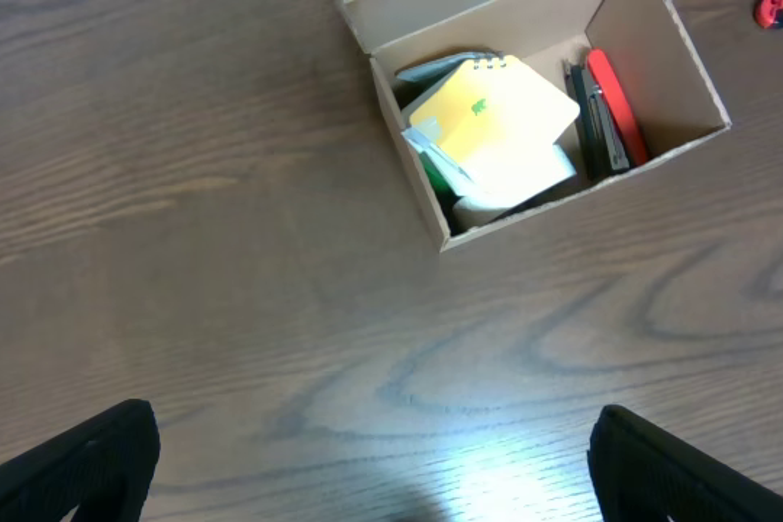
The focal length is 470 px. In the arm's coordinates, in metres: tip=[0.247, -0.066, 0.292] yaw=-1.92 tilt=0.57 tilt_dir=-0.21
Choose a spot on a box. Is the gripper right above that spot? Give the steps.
Box: at (411, 31)
Where the gripper would land: (400, 340)
Error right in the picture ≈ 0.009 m
Error up in the picture ≈ 0.211 m
Picture right, in the arm's axes = (cos(yaw), sin(yaw)) = (cos(-1.92), sin(-1.92)) = (-0.342, -0.940)
Picture up, in the arm's axes = (-sin(yaw), cos(yaw)) = (0.940, -0.342)
Move = error right * picture right + error up * picture up = 0.009 * (-0.342, -0.940) + 0.211 * (0.940, -0.342) = (0.195, -0.081) m
New position = tip + move = (0.247, -0.066) + (0.195, -0.081) = (0.442, -0.147) m
Length of the move = sqrt(0.195^2 + (-0.081)^2) = 0.211 m
Lined up (within 0.02 m)? 0.211 >= 0.02, so no
